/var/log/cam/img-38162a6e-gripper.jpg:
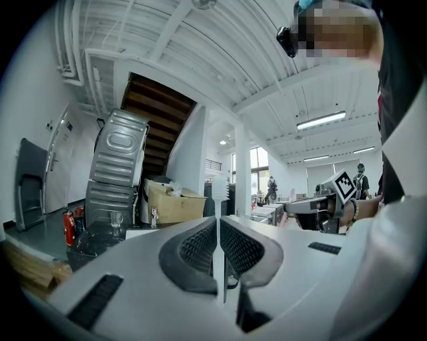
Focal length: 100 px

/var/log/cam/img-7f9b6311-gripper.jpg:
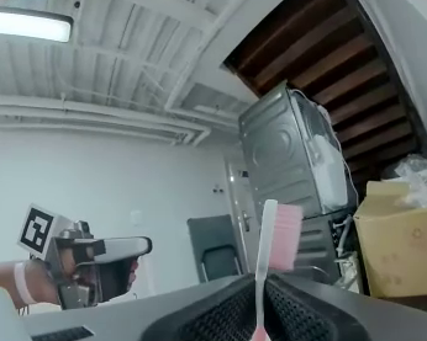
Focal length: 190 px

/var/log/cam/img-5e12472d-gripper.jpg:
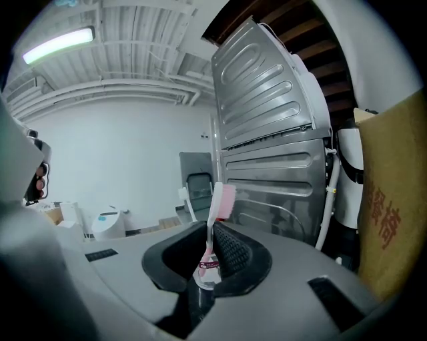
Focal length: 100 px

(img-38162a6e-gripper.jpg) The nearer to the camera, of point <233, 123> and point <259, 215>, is point <259, 215>.
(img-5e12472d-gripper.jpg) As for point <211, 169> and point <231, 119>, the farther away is point <211, 169>.
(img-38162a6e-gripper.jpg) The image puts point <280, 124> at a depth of 7.4 feet.
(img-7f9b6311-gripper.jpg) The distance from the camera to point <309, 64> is 4.9 feet.
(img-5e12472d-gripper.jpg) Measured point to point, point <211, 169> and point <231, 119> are 5.0 feet apart.
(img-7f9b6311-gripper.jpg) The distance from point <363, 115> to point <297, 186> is 4.8 feet.
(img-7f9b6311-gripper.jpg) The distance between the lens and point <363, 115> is 5.0 feet.
